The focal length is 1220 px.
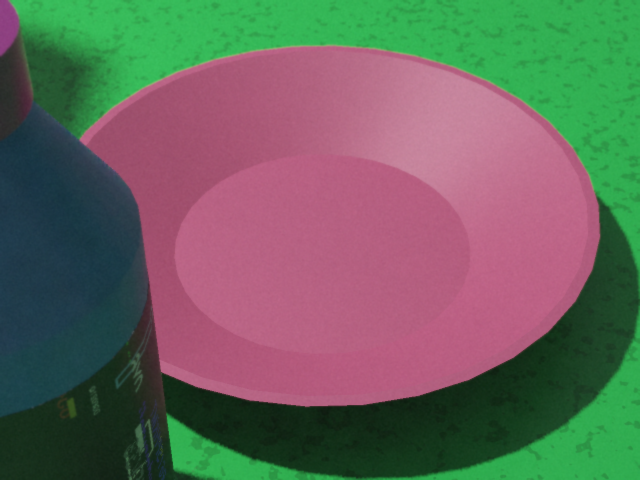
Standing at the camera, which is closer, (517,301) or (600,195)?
(517,301)

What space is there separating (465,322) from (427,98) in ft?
0.29

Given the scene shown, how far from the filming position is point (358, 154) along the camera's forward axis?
36.4 centimetres

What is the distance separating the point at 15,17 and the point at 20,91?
1.1 cm

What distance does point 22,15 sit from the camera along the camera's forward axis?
16.97 inches

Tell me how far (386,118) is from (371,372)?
0.10m

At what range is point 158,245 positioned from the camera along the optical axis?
331mm

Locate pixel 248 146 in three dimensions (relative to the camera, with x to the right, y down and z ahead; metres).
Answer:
(-0.021, -0.028, 0.363)

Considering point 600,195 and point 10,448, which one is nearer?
point 10,448

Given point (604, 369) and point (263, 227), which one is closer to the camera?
point (604, 369)

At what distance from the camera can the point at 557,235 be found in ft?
1.04

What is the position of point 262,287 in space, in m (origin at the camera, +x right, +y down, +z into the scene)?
(-0.015, 0.013, 0.322)

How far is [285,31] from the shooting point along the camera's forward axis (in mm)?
423

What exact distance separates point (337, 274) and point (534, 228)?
5.4 cm

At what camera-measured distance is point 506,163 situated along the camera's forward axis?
346 mm

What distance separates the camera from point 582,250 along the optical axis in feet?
1.01

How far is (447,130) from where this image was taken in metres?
0.36
